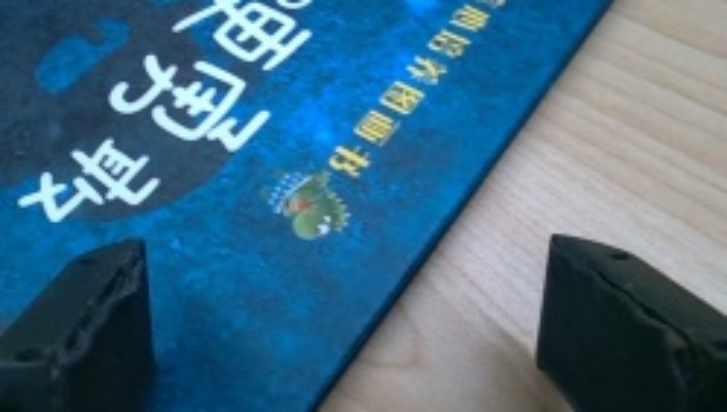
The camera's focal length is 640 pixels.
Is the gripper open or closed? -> The gripper is open.
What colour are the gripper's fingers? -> The gripper's fingers are black.
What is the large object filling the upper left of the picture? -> It is a book with Chinese writing on its cover.
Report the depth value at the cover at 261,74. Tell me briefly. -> It's roughly 139 mm from the lens.
